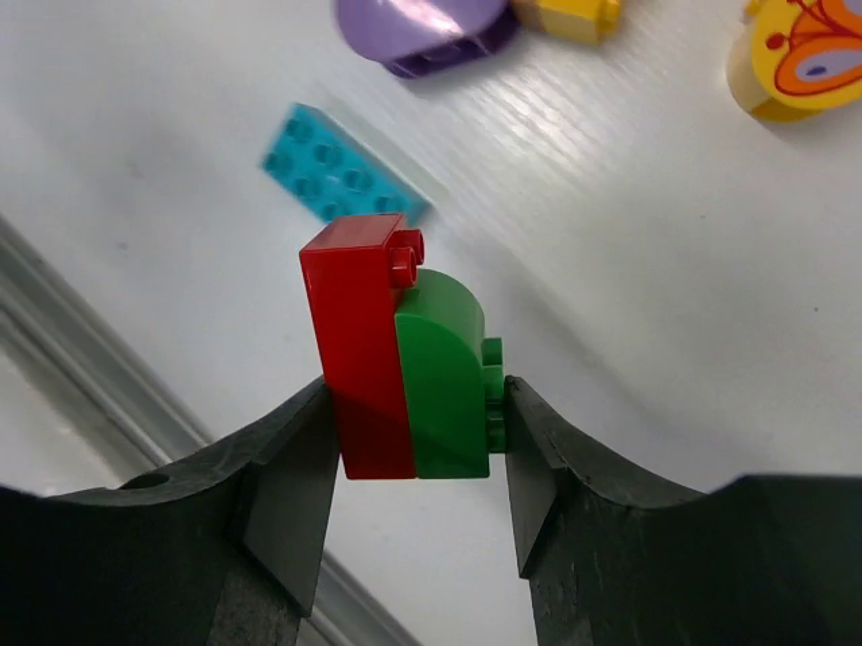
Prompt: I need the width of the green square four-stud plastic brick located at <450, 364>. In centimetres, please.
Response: 2.5 cm

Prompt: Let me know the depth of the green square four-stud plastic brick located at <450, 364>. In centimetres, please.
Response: 12.3 cm

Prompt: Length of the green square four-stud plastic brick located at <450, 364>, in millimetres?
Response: 53 mm

